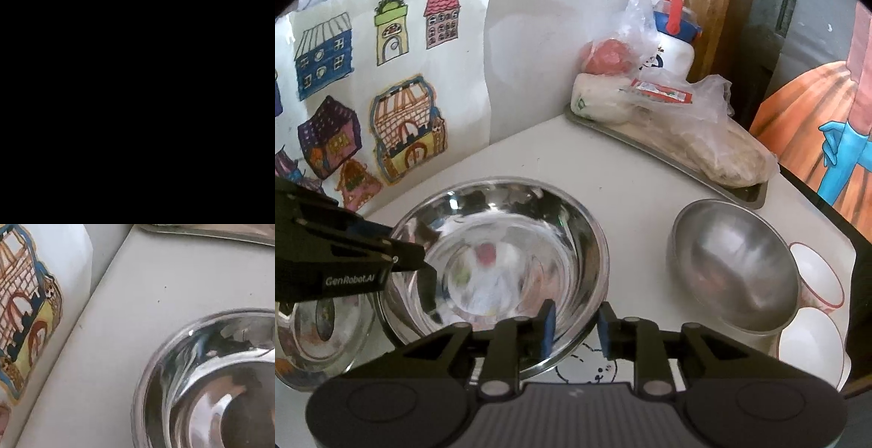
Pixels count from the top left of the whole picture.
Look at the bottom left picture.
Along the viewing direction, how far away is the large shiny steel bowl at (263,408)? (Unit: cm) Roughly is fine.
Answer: 19 cm
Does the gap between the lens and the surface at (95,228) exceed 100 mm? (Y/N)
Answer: Y
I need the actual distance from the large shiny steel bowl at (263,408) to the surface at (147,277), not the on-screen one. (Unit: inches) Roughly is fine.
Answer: 7 in
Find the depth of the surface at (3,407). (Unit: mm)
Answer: 170 mm
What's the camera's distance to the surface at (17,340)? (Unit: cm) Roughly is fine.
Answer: 18 cm
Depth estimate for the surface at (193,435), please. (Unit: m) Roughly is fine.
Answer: 0.18 m
